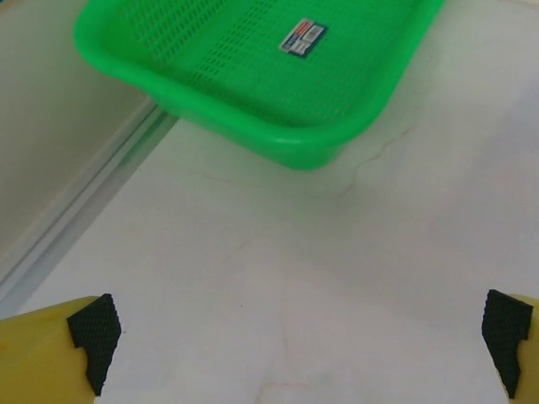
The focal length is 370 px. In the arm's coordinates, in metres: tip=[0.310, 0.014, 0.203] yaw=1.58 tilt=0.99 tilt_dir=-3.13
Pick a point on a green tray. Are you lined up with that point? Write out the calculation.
Green tray: pixel (273, 143)
Going straight down, the gripper lands at: (301, 367)
Gap right in the picture: about -0.016 m
Gap up in the picture: about 0.122 m
Picture right, in the arm's axes = (cos(yaw), sin(yaw)) = (cos(1.58), sin(1.58)) = (-0.009, 1.000)
Picture up, in the arm's axes = (-sin(yaw), cos(yaw)) = (-1.000, -0.009)
Move = gap right * picture right + gap up * picture up = -0.016 * (-0.009, 1.000) + 0.122 * (-1.000, -0.009) = (-0.122, -0.017) m
Target = tip + move = (0.310, 0.014) + (-0.122, -0.017) = (0.188, -0.003) m
Distance to move = sqrt((-0.122)^2 + (-0.017)^2) = 0.123 m
Lined up (within 0.02 m)? 0.123 >= 0.02, so no
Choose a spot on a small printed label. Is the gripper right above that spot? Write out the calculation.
Small printed label: pixel (303, 35)
Going straight down, the gripper lands at: (301, 367)
Gap right in the picture: about 0.009 m
Gap up in the picture: about 0.324 m
Picture right, in the arm's axes = (cos(yaw), sin(yaw)) = (cos(1.58), sin(1.58)) = (-0.009, 1.000)
Picture up, in the arm's axes = (-sin(yaw), cos(yaw)) = (-1.000, -0.009)
Move = gap right * picture right + gap up * picture up = 0.009 * (-0.009, 1.000) + 0.324 * (-1.000, -0.009) = (-0.324, 0.006) m
Target = tip + move = (0.310, 0.014) + (-0.324, 0.006) = (-0.014, 0.020) m
Distance to move = sqrt((-0.324)^2 + 0.006^2) = 0.324 m
Lined up (within 0.02 m)? 0.324 >= 0.02, so no
